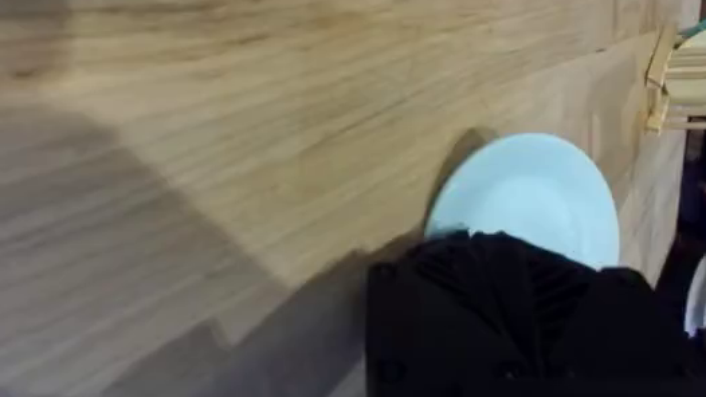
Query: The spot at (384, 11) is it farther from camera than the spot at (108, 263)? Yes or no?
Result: Yes.
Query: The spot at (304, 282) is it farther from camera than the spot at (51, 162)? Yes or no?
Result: Yes.
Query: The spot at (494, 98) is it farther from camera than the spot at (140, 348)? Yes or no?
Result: Yes.
